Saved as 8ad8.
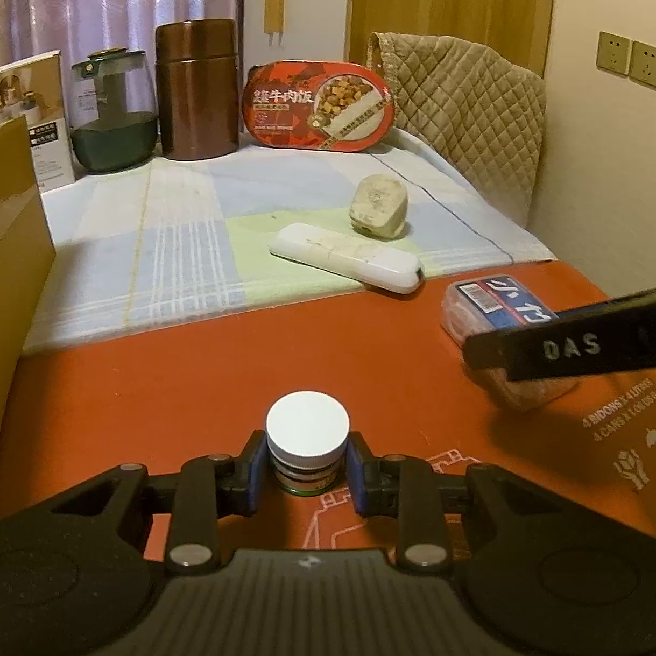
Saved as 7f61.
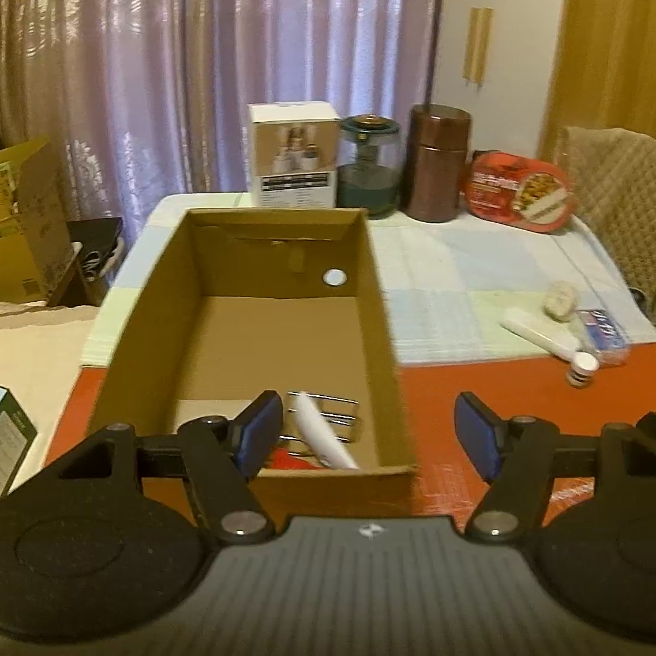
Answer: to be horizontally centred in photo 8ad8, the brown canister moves right.
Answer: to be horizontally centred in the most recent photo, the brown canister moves left.
